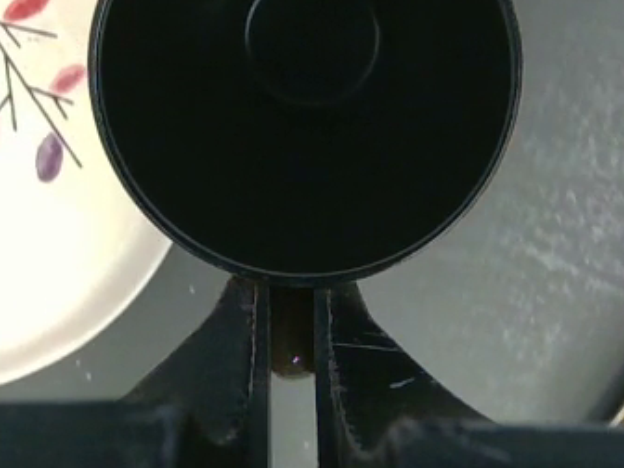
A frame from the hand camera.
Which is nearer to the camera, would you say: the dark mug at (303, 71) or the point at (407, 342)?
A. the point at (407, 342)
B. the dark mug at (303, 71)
B

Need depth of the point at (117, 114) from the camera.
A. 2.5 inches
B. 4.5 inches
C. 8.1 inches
B

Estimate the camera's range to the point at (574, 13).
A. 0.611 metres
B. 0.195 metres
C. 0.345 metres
B

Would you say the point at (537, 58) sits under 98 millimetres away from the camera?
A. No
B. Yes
A

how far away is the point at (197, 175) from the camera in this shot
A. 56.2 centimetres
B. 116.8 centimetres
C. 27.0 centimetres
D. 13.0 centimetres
D

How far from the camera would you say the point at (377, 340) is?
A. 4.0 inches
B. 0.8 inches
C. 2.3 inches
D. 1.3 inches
A

